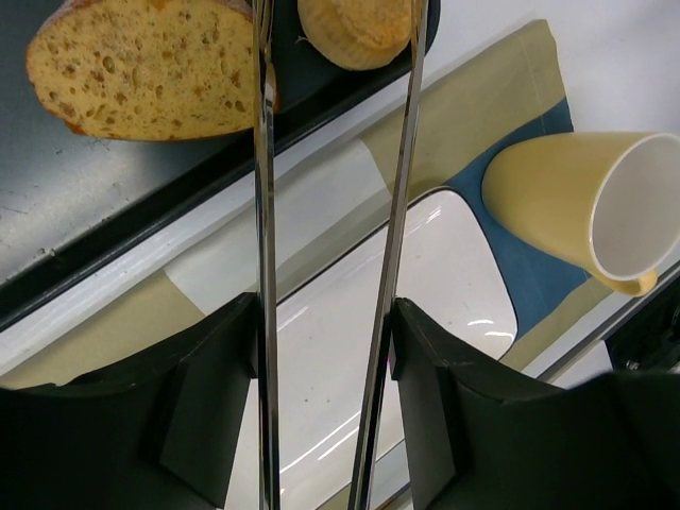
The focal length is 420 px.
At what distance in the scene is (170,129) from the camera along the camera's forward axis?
0.20 meters

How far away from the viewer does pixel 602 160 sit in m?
0.21

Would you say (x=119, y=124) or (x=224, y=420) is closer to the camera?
(x=224, y=420)

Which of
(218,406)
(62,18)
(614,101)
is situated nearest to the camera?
(218,406)

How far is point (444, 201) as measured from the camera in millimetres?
264

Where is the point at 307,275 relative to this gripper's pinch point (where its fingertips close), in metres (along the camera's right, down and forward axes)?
(-0.014, -0.006, 0.109)

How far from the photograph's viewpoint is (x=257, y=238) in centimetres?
24.3

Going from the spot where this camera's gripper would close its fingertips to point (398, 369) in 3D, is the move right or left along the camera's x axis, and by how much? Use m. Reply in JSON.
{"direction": "right", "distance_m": 0.024}

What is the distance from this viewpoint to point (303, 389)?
0.947ft

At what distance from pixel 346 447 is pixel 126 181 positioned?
0.772 ft

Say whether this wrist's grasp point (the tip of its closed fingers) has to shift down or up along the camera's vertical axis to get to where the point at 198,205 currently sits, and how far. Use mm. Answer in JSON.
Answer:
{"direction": "up", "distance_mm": 45}

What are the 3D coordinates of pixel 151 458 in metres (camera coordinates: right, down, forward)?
(-0.031, 0.033, 0.069)

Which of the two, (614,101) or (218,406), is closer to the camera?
(218,406)

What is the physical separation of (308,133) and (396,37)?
67 mm

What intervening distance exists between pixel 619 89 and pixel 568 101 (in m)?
0.05

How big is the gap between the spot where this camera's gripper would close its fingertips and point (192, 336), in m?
0.06

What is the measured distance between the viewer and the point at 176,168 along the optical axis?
0.747 feet

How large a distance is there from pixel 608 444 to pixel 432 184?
25.8 cm

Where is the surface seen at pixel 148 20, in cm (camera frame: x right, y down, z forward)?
(-8.7, -10.8, 18.7)

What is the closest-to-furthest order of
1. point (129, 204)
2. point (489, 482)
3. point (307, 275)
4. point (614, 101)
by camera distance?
point (489, 482) < point (129, 204) < point (307, 275) < point (614, 101)

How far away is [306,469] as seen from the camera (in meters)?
0.30

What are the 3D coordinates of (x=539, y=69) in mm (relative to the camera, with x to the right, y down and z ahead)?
(135, -128, 280)

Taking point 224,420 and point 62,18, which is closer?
point 224,420

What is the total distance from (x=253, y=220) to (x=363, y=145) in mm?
80

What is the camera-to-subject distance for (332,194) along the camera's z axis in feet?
0.83

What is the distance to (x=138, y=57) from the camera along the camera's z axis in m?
0.19

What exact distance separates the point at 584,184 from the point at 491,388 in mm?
188
